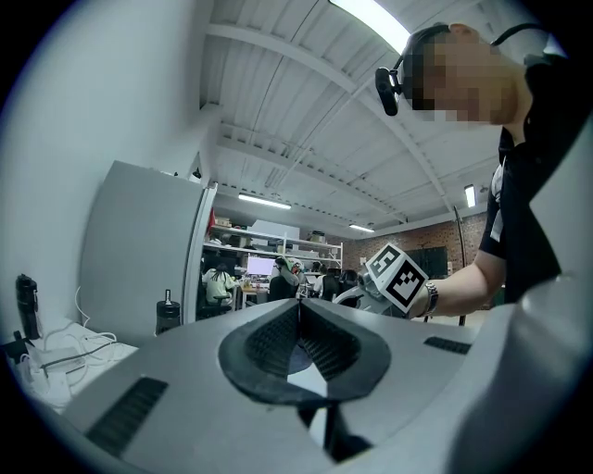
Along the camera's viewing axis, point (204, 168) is 59.3 inches out.
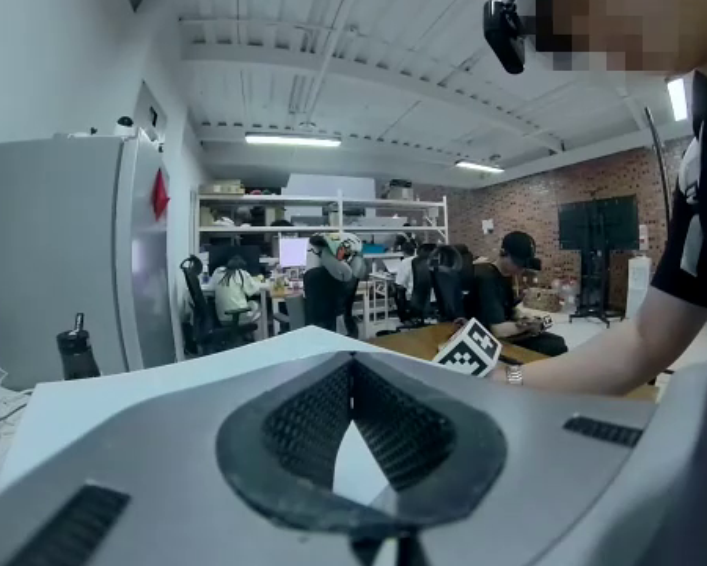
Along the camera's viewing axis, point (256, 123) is 104.1 inches out.
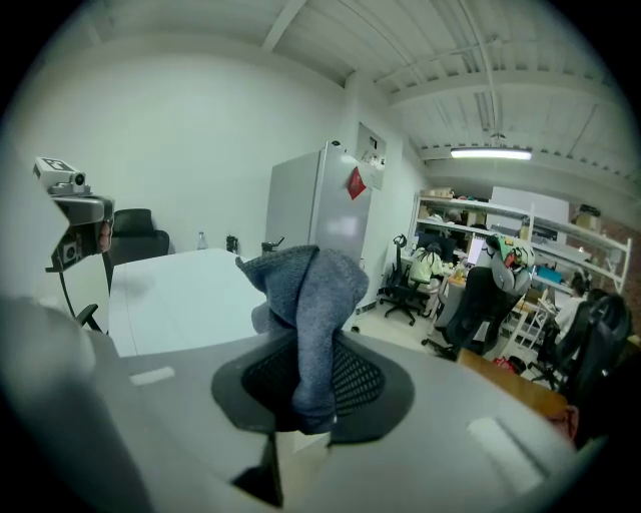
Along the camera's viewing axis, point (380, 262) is 73.4 inches out.
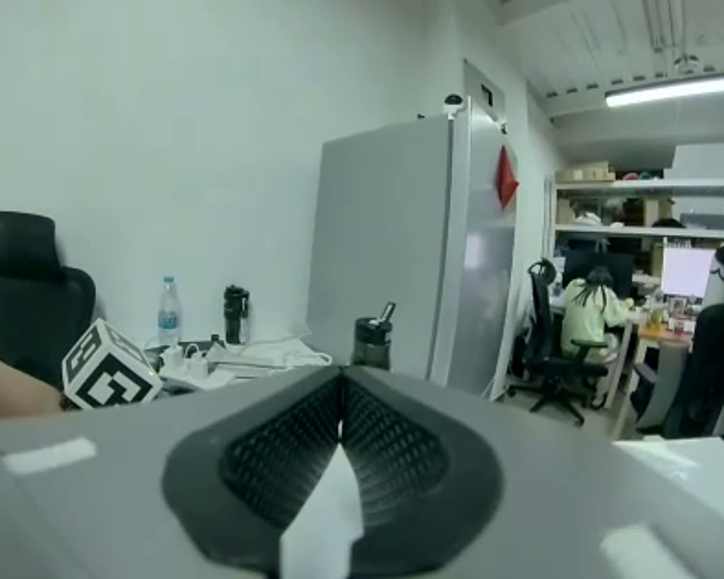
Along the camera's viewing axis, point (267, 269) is 38.4 inches out.
